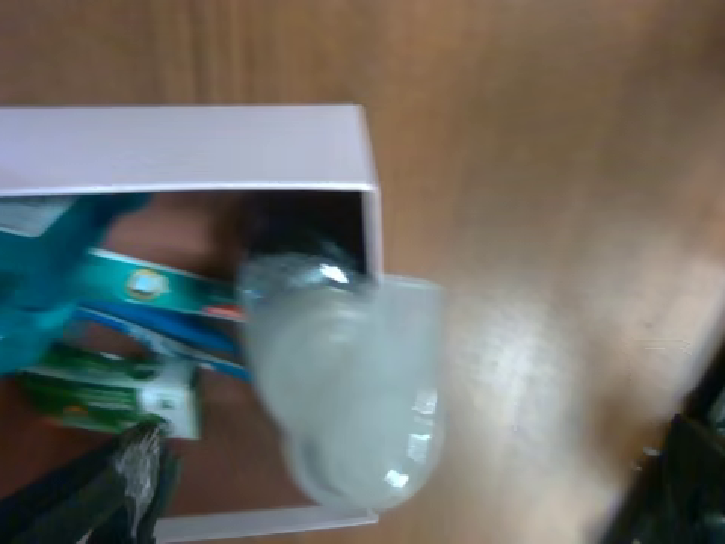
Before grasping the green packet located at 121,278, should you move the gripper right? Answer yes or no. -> No
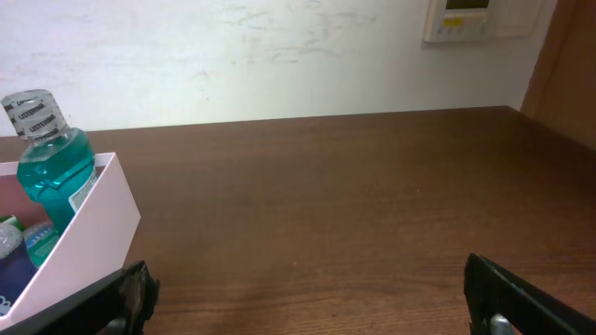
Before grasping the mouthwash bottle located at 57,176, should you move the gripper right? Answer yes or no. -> No
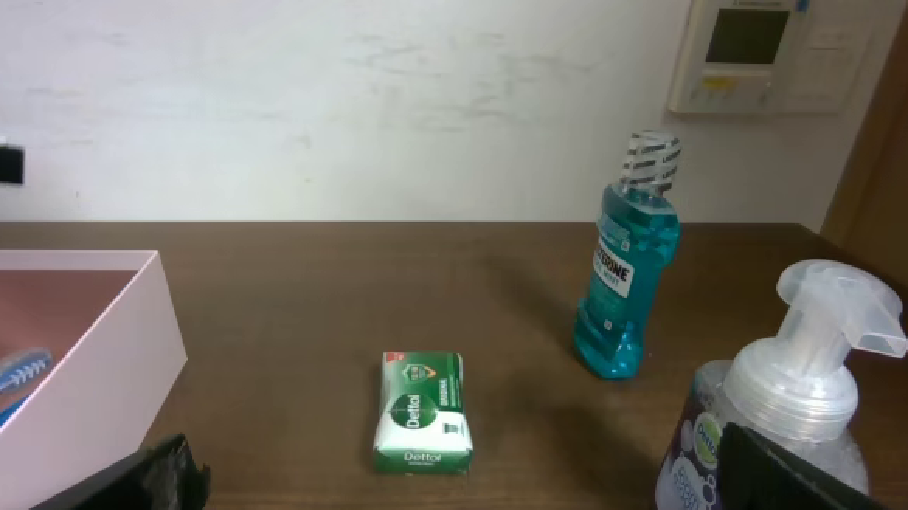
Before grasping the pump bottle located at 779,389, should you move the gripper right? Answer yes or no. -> Yes
